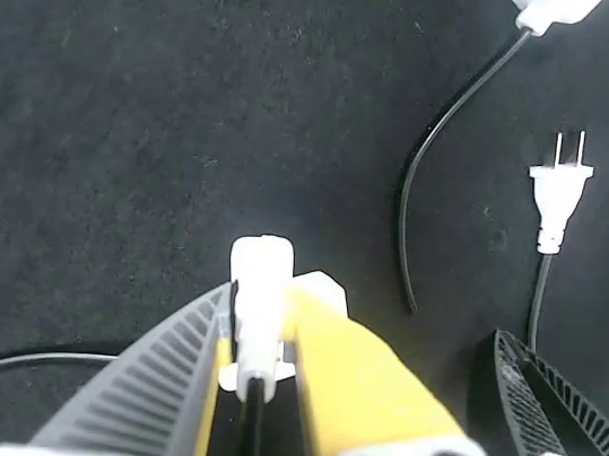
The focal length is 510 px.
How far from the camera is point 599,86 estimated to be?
246 millimetres

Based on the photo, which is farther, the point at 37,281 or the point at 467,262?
the point at 467,262

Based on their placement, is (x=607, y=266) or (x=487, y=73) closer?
(x=487, y=73)

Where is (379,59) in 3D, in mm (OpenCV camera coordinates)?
(28, -63, 194)

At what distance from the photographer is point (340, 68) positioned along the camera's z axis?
189 millimetres

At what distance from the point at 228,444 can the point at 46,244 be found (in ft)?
0.34

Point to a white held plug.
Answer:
(259, 266)

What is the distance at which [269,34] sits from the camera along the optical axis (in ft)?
0.57

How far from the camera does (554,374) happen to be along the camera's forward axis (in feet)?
0.70

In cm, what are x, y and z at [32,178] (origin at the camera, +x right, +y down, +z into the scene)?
(-8.4, -1.5, 15.4)

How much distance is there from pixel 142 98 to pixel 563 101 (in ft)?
0.60

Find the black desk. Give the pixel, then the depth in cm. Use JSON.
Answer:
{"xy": [92, 124], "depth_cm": 15.8}

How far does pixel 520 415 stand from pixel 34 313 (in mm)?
169

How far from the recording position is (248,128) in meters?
0.18

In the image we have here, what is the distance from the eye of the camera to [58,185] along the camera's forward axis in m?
0.16

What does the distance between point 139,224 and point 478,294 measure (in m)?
0.16

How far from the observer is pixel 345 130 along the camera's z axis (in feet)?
0.64

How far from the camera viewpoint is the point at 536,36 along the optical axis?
0.22 metres

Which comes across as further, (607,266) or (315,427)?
(607,266)
